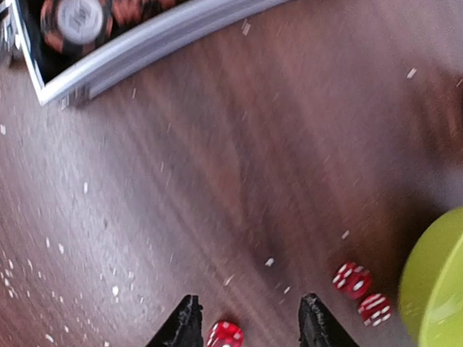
Looking down from my wrist, is the poker chip near (x=75, y=15) off to my left? Write 1 for yes and 0 for no. Answer: 1
Which way is the red die near (x=225, y=336), left or right of the gripper jaws? Answer: Left.
